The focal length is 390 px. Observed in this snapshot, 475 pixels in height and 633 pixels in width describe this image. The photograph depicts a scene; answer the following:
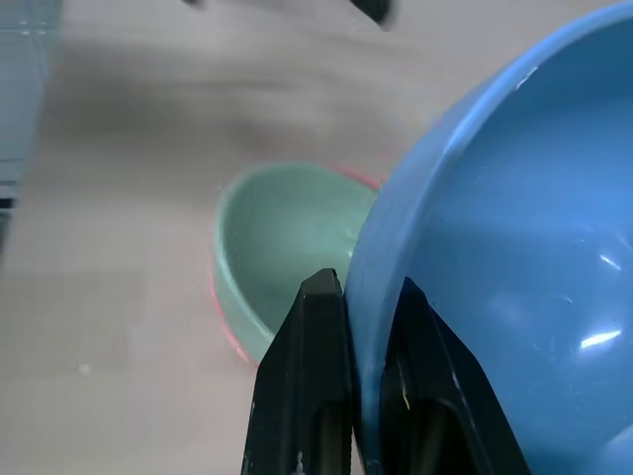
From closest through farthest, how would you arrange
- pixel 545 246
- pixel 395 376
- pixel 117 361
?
pixel 395 376, pixel 545 246, pixel 117 361

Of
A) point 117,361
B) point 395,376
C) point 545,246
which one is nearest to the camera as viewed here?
point 395,376

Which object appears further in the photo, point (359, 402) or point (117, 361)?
point (117, 361)

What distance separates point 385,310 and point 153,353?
196 millimetres

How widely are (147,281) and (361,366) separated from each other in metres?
0.202

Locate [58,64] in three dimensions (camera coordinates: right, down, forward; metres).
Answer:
(-0.179, -0.122, 0.273)

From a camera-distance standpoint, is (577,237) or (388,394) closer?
(388,394)

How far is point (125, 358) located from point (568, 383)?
0.693 ft

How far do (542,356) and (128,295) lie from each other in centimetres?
21.1

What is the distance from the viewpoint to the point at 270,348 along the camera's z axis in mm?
66

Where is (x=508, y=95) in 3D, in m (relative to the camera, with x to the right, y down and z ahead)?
(0.029, -0.021, 0.057)

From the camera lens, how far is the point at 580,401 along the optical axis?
14.0cm

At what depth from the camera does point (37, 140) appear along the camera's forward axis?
0.248 metres

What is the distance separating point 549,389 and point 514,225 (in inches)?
2.47

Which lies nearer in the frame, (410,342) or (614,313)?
(410,342)

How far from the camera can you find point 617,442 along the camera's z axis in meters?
0.137

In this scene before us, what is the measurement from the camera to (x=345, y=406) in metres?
0.056

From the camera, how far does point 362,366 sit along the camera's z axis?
2.48 inches

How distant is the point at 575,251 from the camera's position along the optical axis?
136 mm

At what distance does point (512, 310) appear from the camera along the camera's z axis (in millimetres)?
136

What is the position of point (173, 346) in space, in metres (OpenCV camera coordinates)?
(-0.079, 0.063, 0.225)

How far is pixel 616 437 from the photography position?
0.138 meters

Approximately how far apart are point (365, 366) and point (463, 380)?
15mm
